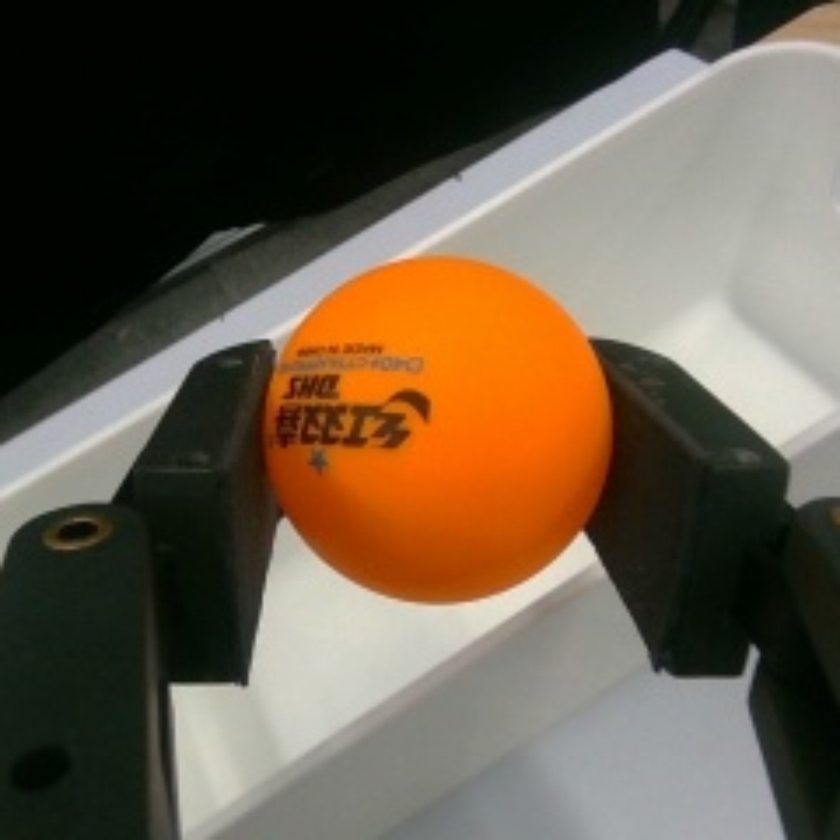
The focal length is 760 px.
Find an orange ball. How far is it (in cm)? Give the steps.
Position in the image: (439, 407)
Opposite edges: (267, 428), (610, 428)
Apparent size = 610 − 267 = 343 px
Physical size ≈ 3.9 cm
Depth = focal length × physical size ÷ apparent size = 760 × 3.9 ÷ 343 = 8.6 cm
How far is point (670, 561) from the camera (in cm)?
7.8
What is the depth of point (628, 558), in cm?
8.9
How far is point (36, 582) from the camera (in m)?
0.06
